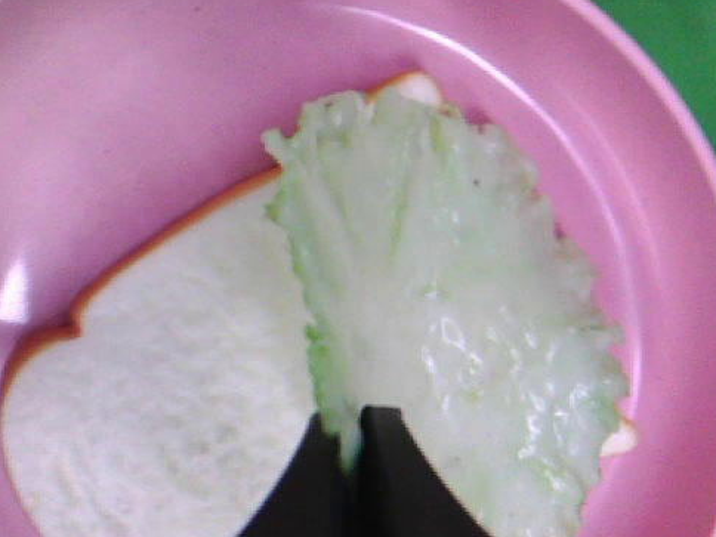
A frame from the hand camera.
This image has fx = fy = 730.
Check which of the spot at <456, 512> and the spot at <163, 494> is farther from the camera.
[A] the spot at <163, 494>
[B] the spot at <456, 512>
[A] the spot at <163, 494>
Taking 7 cm as the threshold, is the spot at <221, 34> beyond it from the camera?
[A] Yes
[B] No
[A] Yes
The spot at <667, 423> vs the spot at <136, 70>, which is nearer the lens?
[A] the spot at <667, 423>
[B] the spot at <136, 70>
[B] the spot at <136, 70>
What distance is the spot at <74, 85> from the camera at?
[A] 33.6 cm
[B] 7.8 cm
[C] 69.7 cm
[D] 16.2 cm
[D] 16.2 cm
From the camera, how far is the spot at <166, 231>?
[A] 3.9 cm
[B] 1.9 cm
[C] 16.3 cm
[D] 8.0 cm
[C] 16.3 cm
Taking depth into account, what's the distance between the spot at <163, 494> and the spot at <456, 512>?
[A] 9.6 cm
[B] 6.1 cm
[C] 3.9 cm
[A] 9.6 cm
